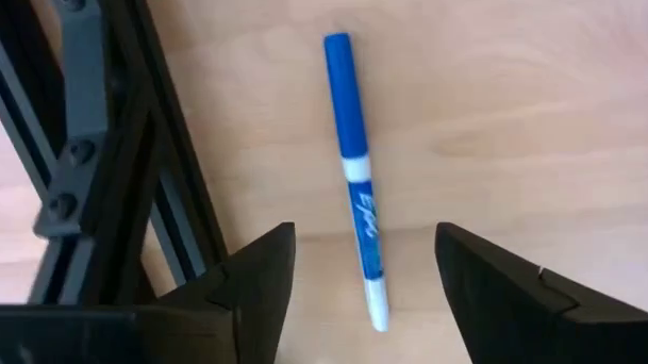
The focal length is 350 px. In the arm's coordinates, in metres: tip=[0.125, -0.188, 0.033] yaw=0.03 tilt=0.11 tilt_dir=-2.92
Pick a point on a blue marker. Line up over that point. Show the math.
Blue marker: at (352, 136)
Where the gripper would land: (357, 192)
Error right in the image ≈ -0.002 m
Error up in the image ≈ 0.024 m
Image right, in the arm's axes = (cos(yaw), sin(yaw)) = (cos(0.03), sin(0.03)) = (1.000, 0.030)
Image up, in the arm's axes = (-sin(yaw), cos(yaw)) = (-0.030, 1.000)
Move = error right · image right + error up · image up = -0.002 · (1.000, 0.030) + 0.024 · (-0.030, 1.000) = (-0.003, 0.024) m
New position = tip + move = (0.125, -0.188) + (-0.003, 0.024) = (0.122, -0.164) m
Distance to move = √((-0.003)² + 0.024²) = 0.024 m
Lined up to begin with (within 0.02 m)? 0.024 ≥ 0.02, so no
